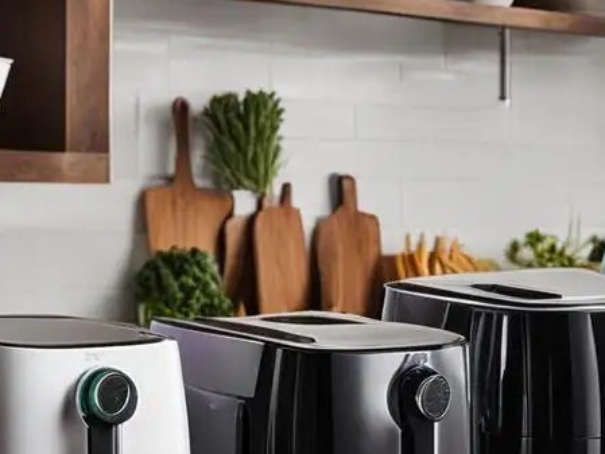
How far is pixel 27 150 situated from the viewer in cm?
282

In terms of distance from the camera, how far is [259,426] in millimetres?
1935

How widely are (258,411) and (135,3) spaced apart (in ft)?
4.63

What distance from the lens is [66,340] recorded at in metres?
1.92

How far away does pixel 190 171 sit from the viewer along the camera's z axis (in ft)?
10.7

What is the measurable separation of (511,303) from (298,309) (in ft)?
4.24

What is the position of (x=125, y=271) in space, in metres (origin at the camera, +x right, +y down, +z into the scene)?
(-0.29, 0.07, 3.21)

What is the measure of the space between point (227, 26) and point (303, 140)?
25 cm

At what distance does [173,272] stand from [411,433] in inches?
50.1

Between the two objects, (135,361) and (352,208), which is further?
(352,208)

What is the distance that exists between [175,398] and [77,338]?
115 mm

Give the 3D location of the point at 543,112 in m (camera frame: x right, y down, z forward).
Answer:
(0.48, -0.23, 3.74)

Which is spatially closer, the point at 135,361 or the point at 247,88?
the point at 135,361

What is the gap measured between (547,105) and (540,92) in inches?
1.2

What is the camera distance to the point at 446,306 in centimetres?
217

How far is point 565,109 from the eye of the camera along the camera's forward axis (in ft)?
12.4

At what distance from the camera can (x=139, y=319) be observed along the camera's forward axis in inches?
126

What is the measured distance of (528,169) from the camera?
12.2ft

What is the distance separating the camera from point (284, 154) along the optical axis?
3378mm

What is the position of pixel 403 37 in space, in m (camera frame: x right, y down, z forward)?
(0.19, -0.36, 3.55)
